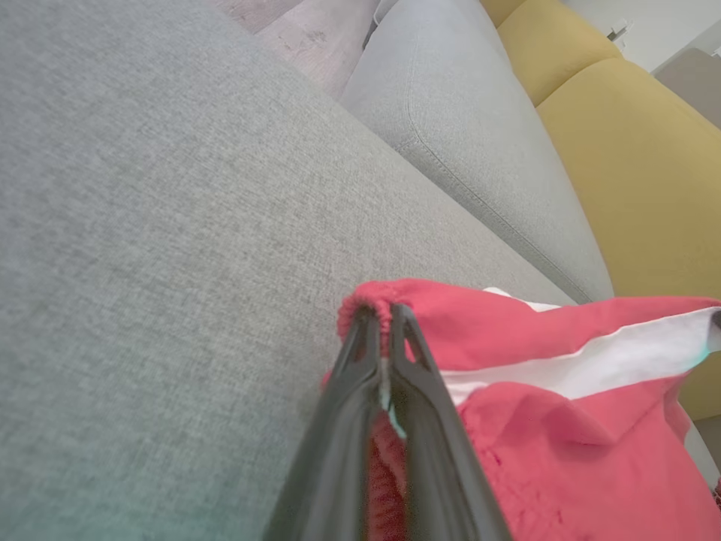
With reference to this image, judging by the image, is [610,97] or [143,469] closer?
[143,469]

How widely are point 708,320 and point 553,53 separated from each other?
1622 mm

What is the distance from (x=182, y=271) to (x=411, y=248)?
0.117 meters

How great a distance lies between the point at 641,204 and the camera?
0.775 m

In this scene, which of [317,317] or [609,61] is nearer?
[317,317]

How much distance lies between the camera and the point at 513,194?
50.9cm

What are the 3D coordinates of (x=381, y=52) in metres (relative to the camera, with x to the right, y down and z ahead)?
(0.045, -0.447, 0.765)

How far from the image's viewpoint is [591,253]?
0.631 metres

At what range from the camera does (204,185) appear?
13.1 cm

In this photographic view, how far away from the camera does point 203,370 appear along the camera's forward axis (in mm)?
97

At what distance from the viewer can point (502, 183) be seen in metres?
0.501

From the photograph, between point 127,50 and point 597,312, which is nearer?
point 127,50

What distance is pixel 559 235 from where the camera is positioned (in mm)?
554

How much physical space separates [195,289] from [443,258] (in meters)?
0.142

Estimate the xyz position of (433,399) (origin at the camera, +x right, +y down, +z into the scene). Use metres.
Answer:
(0.014, 0.025, 0.070)

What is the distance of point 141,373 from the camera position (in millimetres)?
88

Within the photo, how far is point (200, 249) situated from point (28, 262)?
0.041 meters

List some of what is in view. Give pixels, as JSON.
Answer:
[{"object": "shorts", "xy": [564, 421]}]
